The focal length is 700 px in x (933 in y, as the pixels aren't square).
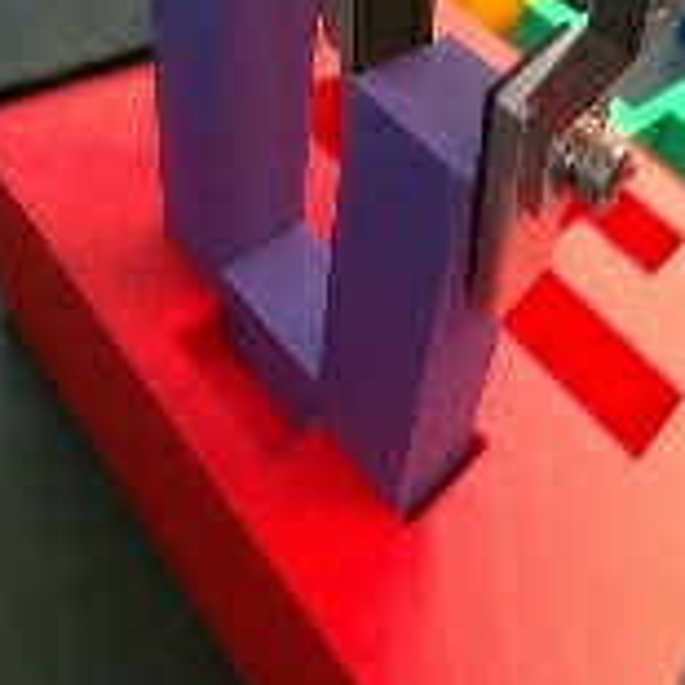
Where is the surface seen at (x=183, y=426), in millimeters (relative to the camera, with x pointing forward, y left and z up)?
(174, 39, -16)

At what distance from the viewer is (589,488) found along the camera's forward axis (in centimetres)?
18.4

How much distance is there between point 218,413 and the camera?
177 millimetres

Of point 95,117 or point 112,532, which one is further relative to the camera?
point 95,117

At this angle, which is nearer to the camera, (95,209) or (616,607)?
(616,607)

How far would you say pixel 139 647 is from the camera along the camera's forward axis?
7.72 inches

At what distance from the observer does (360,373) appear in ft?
0.530

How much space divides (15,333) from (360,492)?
0.148 meters

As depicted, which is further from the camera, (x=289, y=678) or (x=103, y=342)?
(x=103, y=342)

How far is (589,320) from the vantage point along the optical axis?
23.1 centimetres

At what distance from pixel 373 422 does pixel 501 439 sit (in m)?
0.044

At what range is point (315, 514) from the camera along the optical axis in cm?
16.6

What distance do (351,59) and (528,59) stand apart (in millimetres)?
36

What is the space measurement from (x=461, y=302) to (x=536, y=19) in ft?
1.138

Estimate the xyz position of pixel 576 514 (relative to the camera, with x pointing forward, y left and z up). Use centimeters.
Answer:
(17.8, -6.2, -3.4)

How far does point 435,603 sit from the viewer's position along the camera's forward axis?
157 mm

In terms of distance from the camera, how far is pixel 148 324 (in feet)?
0.625

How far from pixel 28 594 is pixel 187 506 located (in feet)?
0.181

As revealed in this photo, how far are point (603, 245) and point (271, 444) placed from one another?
0.133m

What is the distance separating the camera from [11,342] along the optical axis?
250 mm

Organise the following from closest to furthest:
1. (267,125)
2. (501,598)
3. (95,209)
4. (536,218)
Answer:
(536,218), (501,598), (267,125), (95,209)

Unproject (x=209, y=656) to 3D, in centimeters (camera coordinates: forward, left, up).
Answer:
(19.7, 3.7, -6.6)

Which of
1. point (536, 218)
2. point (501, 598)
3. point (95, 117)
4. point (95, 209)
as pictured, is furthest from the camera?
point (95, 117)
